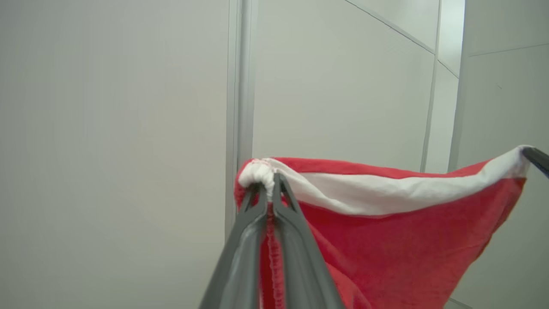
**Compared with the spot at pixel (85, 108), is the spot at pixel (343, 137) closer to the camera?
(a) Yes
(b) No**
b

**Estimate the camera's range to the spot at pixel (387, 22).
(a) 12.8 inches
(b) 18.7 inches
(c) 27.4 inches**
c

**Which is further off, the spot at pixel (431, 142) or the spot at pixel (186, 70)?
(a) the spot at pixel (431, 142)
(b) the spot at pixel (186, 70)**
a

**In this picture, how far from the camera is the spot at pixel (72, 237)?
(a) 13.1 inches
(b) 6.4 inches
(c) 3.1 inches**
a

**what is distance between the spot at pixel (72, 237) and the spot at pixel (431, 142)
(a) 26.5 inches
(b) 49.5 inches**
b

